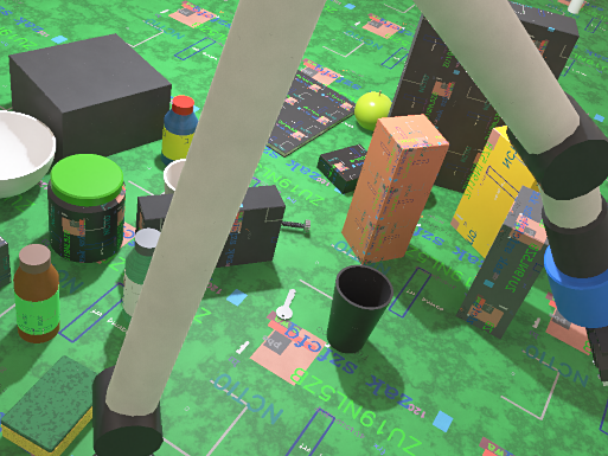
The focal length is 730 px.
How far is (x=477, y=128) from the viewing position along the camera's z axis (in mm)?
1079

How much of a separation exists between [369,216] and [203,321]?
25.5 centimetres

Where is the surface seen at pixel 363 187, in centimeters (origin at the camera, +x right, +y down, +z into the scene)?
(7.8, -5.3, 95.9)

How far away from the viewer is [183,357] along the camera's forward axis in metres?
0.827

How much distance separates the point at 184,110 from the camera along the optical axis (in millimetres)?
1006

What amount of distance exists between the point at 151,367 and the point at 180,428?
24.7 centimetres

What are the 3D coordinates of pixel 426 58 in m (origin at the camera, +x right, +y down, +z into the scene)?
(0.172, -0.239, 1.022)

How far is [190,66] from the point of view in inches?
50.08

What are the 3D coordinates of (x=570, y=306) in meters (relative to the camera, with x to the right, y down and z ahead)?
(0.226, 0.066, 0.622)

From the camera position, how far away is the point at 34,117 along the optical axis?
3.358ft

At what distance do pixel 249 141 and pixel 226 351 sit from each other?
475mm

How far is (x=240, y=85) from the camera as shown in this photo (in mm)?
389

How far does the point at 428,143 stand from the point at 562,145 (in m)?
0.398

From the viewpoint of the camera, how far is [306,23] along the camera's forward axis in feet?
1.214

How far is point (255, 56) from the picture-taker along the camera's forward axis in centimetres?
37.7

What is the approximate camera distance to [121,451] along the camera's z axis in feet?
1.949

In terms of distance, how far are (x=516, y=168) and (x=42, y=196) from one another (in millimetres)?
628
